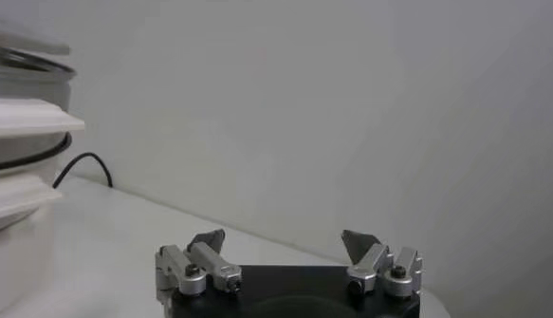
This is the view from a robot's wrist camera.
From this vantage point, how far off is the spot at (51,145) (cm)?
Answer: 27.8 cm
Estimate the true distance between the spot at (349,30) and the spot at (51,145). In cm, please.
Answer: 41.5 cm
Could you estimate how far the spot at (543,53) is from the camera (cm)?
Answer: 43.4 cm
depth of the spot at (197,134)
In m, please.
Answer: 0.547 m
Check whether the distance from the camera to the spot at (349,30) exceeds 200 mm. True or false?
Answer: true
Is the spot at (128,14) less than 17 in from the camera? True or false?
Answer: false
